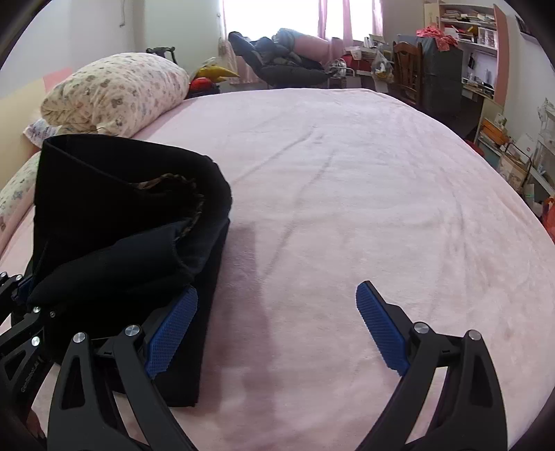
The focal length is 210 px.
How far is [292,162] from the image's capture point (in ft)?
1.178

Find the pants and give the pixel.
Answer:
(114, 194)

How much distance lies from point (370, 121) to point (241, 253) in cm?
55.6

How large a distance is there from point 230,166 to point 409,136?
46.3cm

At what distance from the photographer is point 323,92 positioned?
0.861m

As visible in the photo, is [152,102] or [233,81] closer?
[152,102]

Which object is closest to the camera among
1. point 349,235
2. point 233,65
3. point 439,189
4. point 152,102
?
point 349,235

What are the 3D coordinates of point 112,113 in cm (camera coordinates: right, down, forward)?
(-50.7, -34.6, 44.1)

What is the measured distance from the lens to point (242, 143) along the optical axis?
0.435 meters

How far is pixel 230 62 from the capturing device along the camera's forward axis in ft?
5.465

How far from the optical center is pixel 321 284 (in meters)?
0.184

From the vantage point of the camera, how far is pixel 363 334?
14.6 centimetres

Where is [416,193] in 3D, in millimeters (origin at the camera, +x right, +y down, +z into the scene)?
(215, -49, 279)

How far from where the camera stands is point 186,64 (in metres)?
1.608

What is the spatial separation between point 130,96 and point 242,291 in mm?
710

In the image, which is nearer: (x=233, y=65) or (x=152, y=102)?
(x=152, y=102)

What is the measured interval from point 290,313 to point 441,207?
26.9 cm

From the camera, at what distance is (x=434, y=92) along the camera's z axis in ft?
3.361
